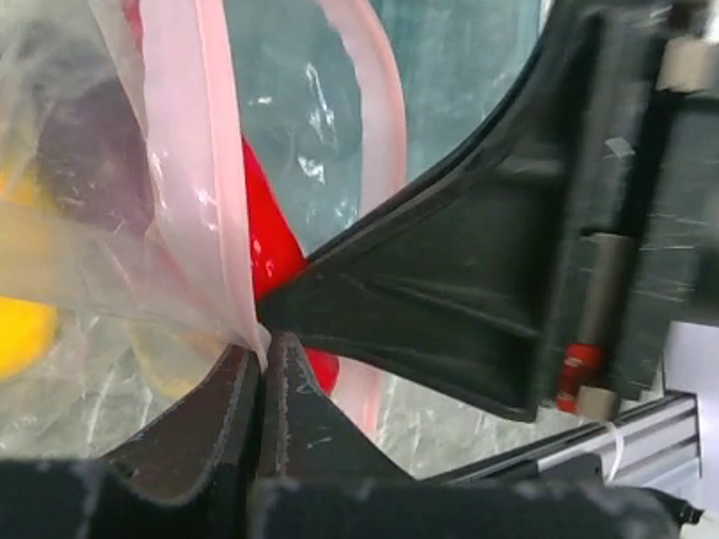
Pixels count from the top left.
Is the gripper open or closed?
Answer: Closed, pinching the pink edge
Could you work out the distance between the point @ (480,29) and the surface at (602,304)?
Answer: 0.456 metres
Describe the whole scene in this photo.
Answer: Black gripper fingers meet at the pink edge of a clear plastic bag. Red, yellow and dark purple things can be seen in or behind the clear plastic. A silver metal rail is at the lower right.
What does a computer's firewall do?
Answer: It monitors network traffic and blocks connections that its rules don't allow.
